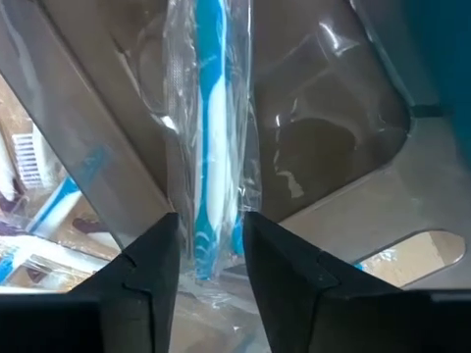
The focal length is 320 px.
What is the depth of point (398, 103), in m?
0.143
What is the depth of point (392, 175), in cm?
15.0
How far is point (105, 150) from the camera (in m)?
0.163
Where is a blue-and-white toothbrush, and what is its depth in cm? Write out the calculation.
Position in the image: (212, 166)
Edge pixels: (197, 140), (227, 140)
Size in pixels = 227 - 197 = 30 px
Actual size ≈ 1.1 cm
Depth = focal length * actual size / size in pixels = 320 * 1.1 / 30 = 11.7 cm
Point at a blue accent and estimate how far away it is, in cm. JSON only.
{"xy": [216, 21], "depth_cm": 11.6}
